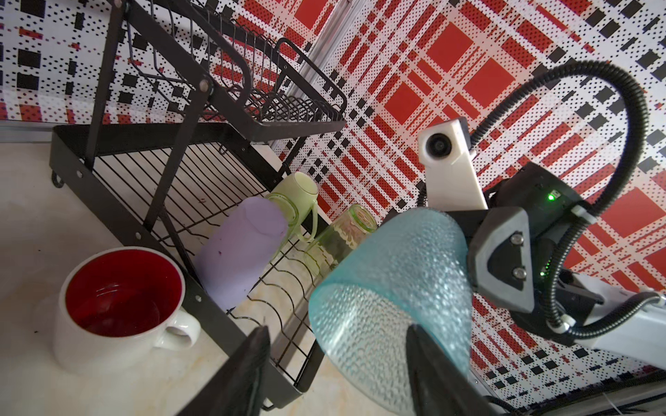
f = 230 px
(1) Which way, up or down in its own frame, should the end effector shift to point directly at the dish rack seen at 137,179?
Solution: down
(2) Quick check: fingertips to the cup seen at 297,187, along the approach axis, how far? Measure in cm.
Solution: 32.2 cm
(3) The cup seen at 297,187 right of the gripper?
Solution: no
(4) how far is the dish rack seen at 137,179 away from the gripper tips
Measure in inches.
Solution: 16.1 in
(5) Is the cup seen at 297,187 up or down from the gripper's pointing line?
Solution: down
